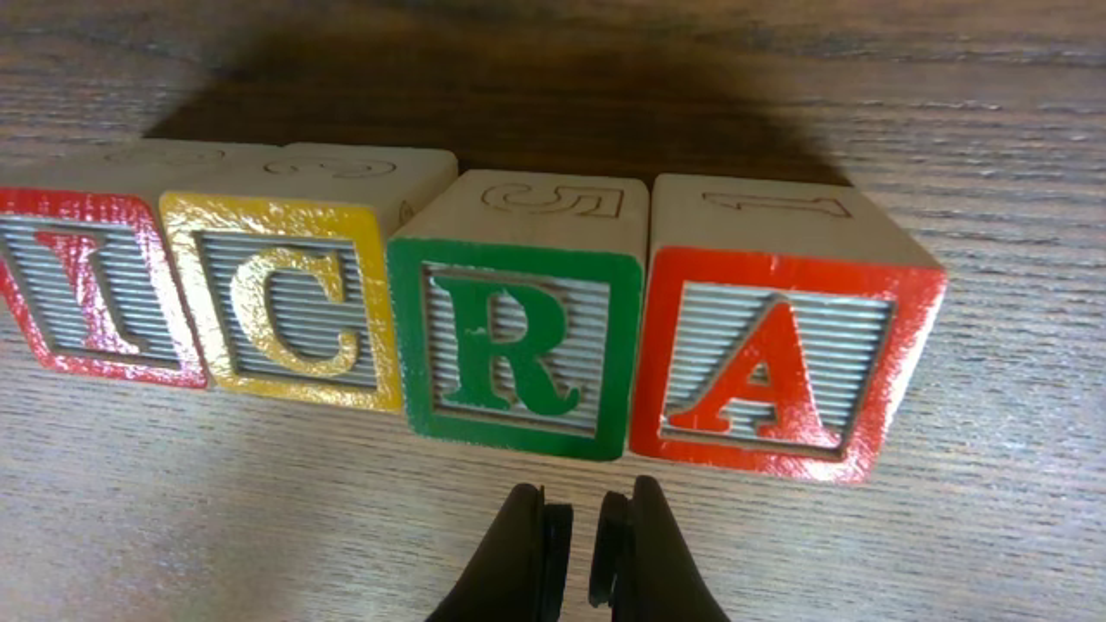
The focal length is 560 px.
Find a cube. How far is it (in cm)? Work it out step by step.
Position in the image: (515, 261)
Edge pixels: (395, 303), (638, 321)
Span in pixels = √((638 - 395)² + (321 - 303)²) = 244 px
Real span ≈ 2.9 cm
Depth = focal length × real span / span in pixels = 560 × 2.9 / 244 = 6.7 cm
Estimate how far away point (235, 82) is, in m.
0.091
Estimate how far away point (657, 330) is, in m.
0.065
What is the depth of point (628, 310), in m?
0.063
